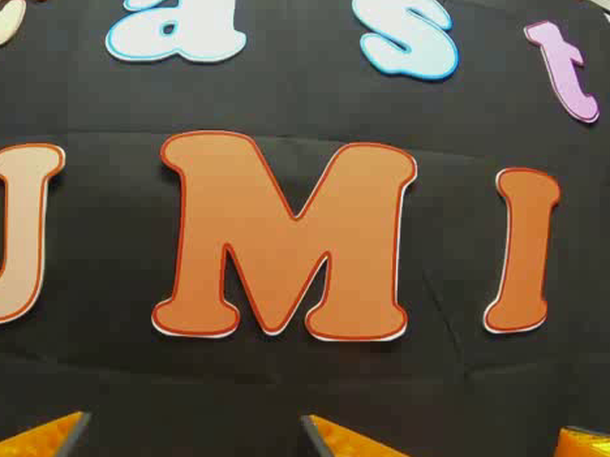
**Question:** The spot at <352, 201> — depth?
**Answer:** 60.3 cm

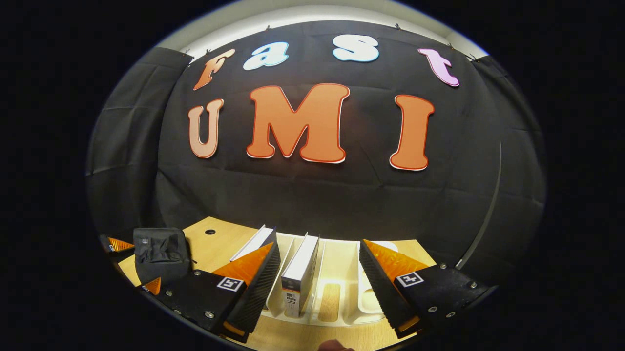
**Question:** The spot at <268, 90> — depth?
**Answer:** 47.3 cm

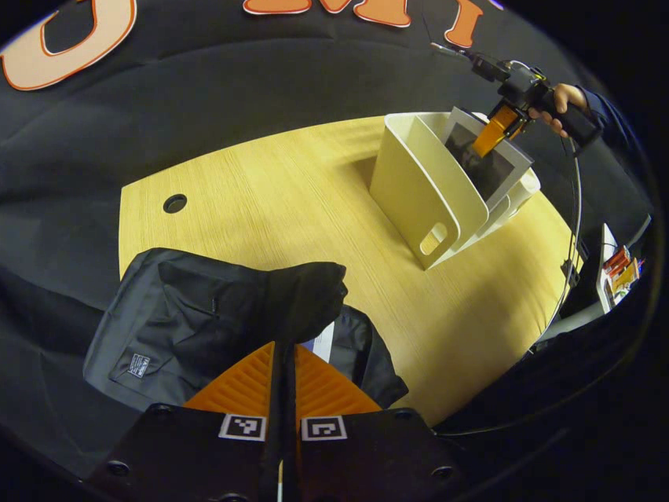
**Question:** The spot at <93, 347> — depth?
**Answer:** 19.6 cm

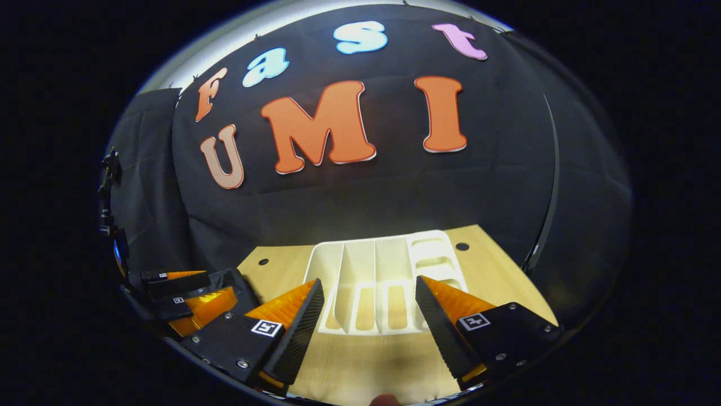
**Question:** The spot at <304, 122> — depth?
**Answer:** 48.3 cm

